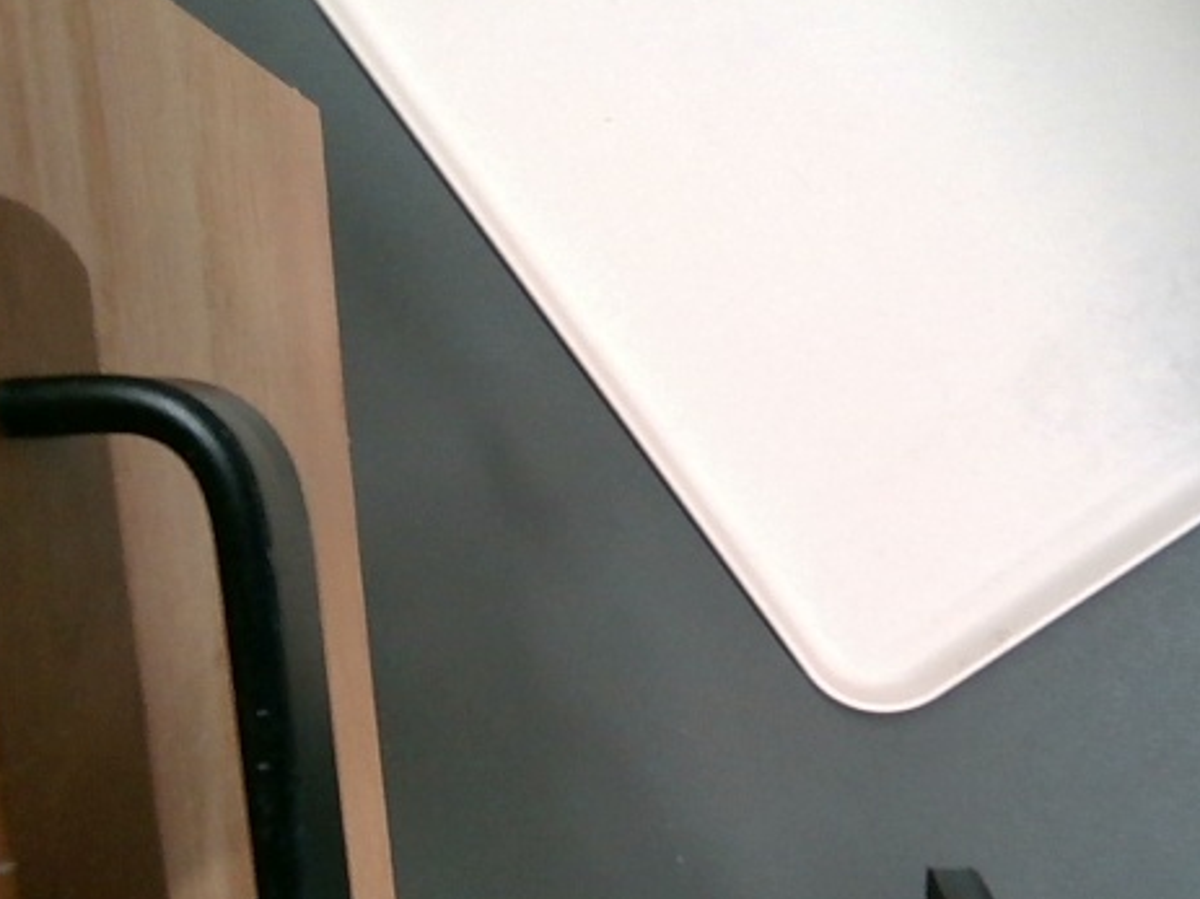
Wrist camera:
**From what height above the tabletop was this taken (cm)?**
38.5 centimetres

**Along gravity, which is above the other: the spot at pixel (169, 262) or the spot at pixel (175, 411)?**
The spot at pixel (175, 411)

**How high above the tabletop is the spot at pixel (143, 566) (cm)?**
24.6 centimetres

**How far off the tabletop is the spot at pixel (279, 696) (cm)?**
28.1 centimetres

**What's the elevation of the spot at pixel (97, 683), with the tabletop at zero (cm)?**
26.2 centimetres

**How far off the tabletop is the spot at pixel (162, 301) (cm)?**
22.3 centimetres

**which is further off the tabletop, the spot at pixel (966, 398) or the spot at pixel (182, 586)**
The spot at pixel (182, 586)

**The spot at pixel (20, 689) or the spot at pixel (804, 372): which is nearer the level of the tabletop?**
The spot at pixel (804, 372)

